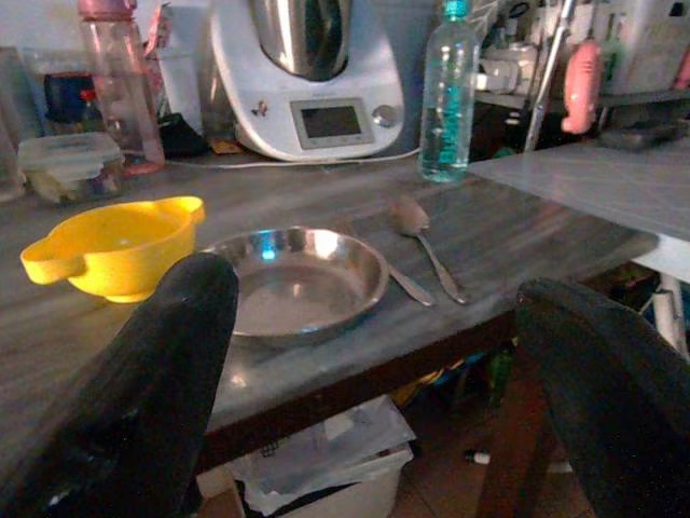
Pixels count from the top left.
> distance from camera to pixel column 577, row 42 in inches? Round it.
29
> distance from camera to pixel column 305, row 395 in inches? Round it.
11
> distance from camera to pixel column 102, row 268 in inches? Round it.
12
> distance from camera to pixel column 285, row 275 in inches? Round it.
15
